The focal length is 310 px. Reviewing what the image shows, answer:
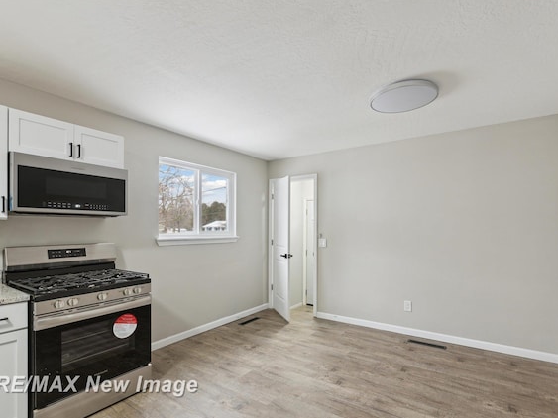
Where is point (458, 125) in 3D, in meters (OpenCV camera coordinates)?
(2.06, -0.96, 3.48)

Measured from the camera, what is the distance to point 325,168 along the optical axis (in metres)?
4.70

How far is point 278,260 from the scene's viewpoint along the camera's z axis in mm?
4983

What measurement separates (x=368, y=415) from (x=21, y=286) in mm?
2663

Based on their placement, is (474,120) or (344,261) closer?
(474,120)

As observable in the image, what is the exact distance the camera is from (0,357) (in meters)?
1.90

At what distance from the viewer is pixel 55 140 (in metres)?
2.46

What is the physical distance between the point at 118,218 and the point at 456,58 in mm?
3255

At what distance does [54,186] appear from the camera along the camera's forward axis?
244 centimetres

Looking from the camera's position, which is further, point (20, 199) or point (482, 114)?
point (482, 114)

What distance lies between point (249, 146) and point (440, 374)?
3.47 metres

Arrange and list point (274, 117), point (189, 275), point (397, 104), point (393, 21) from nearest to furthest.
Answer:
point (393, 21)
point (397, 104)
point (274, 117)
point (189, 275)

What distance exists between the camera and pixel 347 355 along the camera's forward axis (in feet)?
10.9

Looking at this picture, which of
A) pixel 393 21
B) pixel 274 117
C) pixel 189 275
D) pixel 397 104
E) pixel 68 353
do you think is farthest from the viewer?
pixel 189 275

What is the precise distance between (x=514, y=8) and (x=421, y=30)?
1.48ft

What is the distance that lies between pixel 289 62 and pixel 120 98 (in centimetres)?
161

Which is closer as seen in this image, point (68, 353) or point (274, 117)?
point (68, 353)

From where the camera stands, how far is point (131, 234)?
3.28 meters

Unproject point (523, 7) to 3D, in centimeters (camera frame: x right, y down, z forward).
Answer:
(129, -106, 159)

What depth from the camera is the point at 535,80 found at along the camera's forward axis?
2.40 meters

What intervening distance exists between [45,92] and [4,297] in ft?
5.71

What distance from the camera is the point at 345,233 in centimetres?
449

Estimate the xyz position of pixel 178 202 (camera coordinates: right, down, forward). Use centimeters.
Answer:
(-127, -8, 394)
